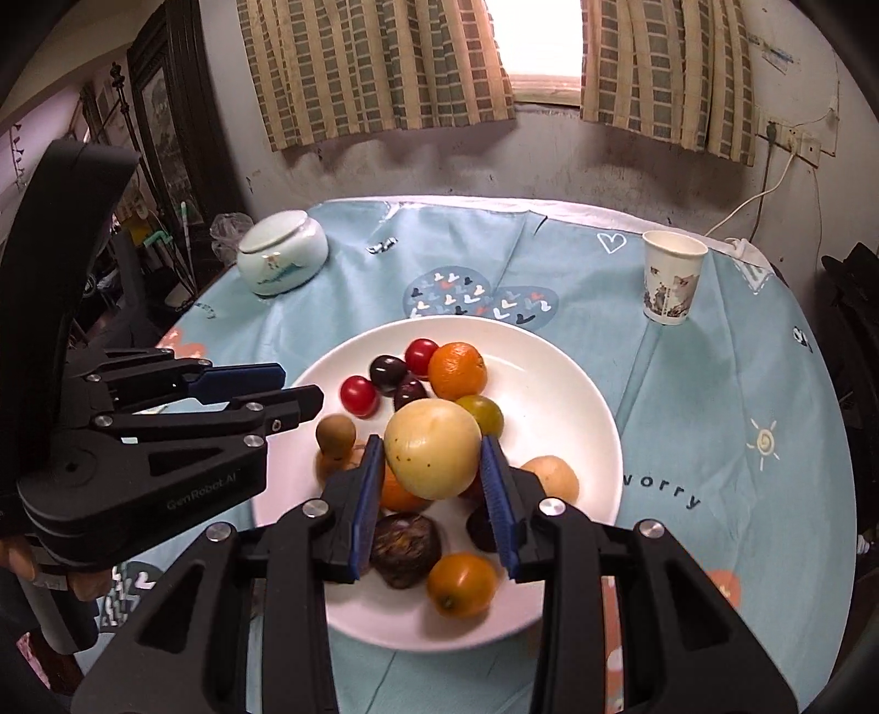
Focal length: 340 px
Question: Which way would a fan aimed from the paper cup at the pale yellow round fruit at <432, 440> push the air, right or left as seen by the camera?
Answer: Left

Question: Would shifting the dark purple fruit at <389, 370> to the right, in the camera's view, reduce its clearance from the paper cup?
Answer: Yes

